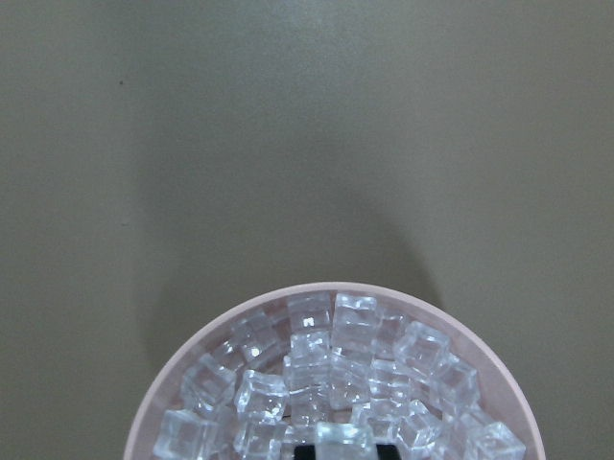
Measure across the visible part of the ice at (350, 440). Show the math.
Real size ≈ 1.8 cm
Edge pixels: (316, 440), (373, 440)
Apparent size = 373 − 316 = 57 px
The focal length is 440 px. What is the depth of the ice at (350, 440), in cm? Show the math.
Distance from the camera = focal length × real size / apparent size = 440 × 1.8 / 57 = 13.9 cm
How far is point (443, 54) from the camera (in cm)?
30.2
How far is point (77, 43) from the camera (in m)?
0.303
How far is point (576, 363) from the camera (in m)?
0.304
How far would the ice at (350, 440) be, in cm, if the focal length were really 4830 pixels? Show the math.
Distance from the camera = focal length × real size / apparent size = 4830 × 1.8 / 57 = 152.5 cm
